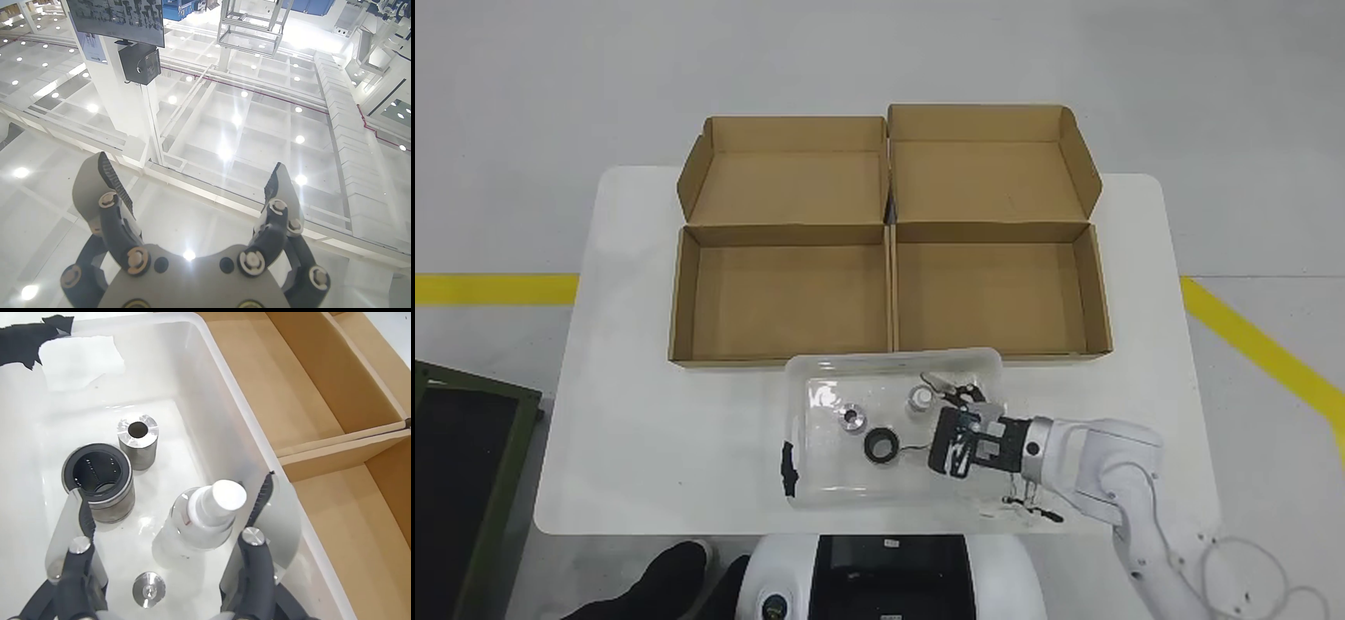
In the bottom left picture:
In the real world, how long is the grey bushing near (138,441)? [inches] 2.2 in
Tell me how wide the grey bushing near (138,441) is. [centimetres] 3.4 cm
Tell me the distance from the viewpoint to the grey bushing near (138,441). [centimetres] 19.7 cm
